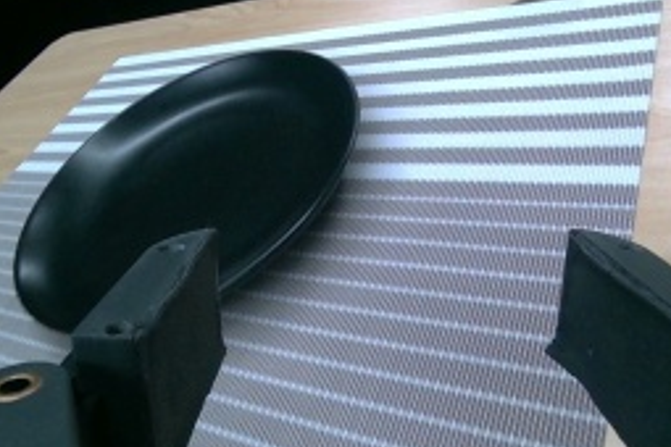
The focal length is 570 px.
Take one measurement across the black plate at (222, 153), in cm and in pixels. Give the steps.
Actual size ~ 20.3 cm
Opposite edges: (25, 301), (351, 84)
Apparent size = sqrt((351 - 25)**2 + (301 - 84)**2) = 392 px
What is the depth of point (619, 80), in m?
0.273
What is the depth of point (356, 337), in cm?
23.3
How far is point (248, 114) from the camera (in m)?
0.361
